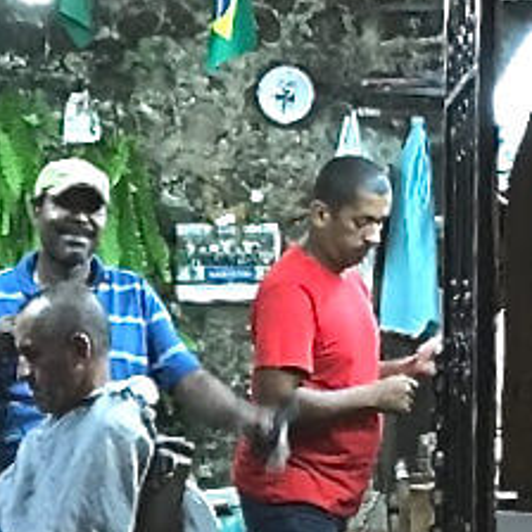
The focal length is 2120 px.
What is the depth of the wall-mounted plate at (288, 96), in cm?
794.9
